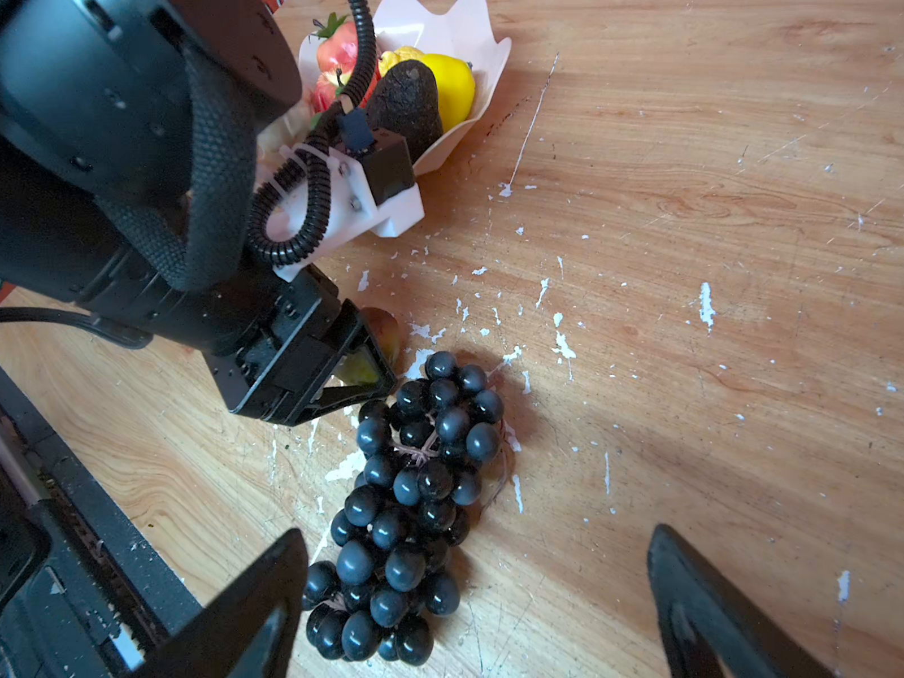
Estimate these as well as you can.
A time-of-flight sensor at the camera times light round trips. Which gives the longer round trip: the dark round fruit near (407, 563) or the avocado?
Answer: the avocado
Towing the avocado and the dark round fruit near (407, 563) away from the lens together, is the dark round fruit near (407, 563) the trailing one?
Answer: yes
